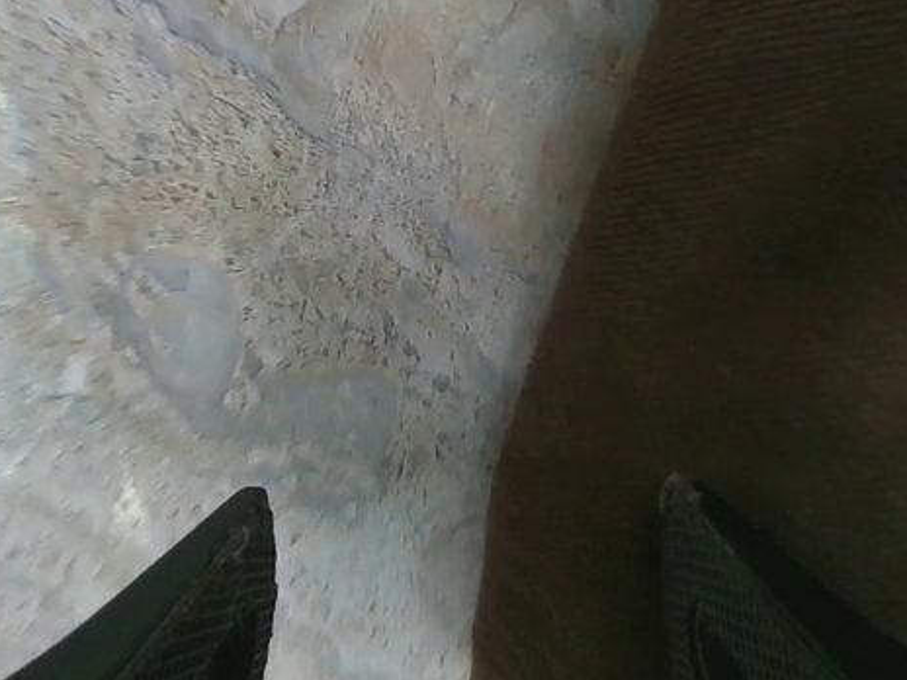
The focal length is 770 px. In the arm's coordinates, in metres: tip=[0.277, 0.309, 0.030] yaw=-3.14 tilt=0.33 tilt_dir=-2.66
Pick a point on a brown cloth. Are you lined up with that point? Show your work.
Brown cloth: at (812, 311)
Where the gripper would land: (416, 420)
Gap right in the image ≈ 0.048 m
Gap up in the image ≈ 0.023 m
Image right, in the arm's axes = (cos(yaw), sin(yaw)) = (cos(-3.14), sin(-3.14)) = (-1.000, -0.002)
Image up, in the arm's axes = (-sin(yaw), cos(yaw)) = (0.002, -1.000)
Move = gap right × image right + gap up × image up = 0.048 × (-1.000, -0.002) + 0.023 × (0.002, -1.000) = (-0.048, -0.023) m
Goal = tip + move = (0.277, 0.309) + (-0.048, -0.023) = (0.229, 0.286) m
Length of the move = √((-0.048)² + (-0.023)²) = 0.053 m
Lined up (within 0.02 m)? 0.053 ≥ 0.02, so no
